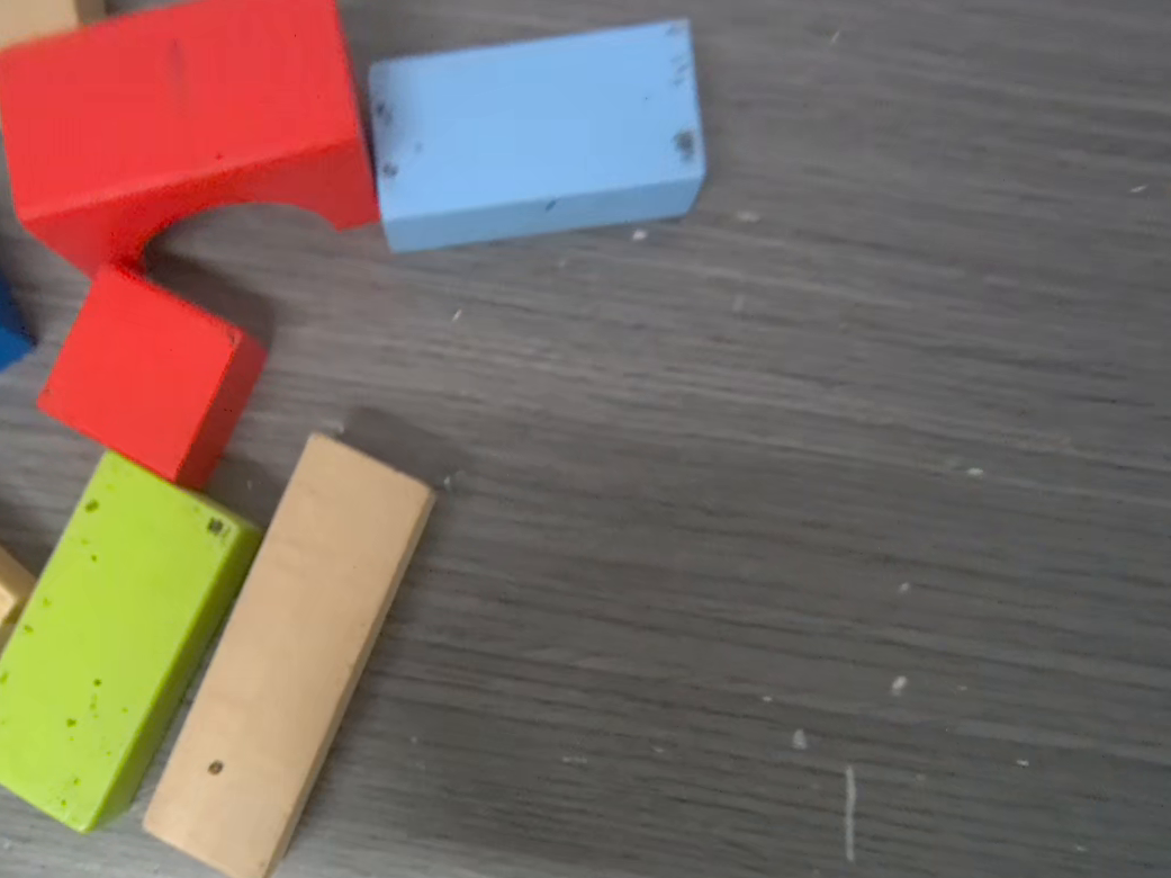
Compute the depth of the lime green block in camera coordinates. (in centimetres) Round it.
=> 14 centimetres.
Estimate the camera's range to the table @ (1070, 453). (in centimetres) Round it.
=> 14 centimetres.
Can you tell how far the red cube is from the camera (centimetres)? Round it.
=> 14 centimetres.
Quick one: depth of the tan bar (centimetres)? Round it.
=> 13 centimetres.
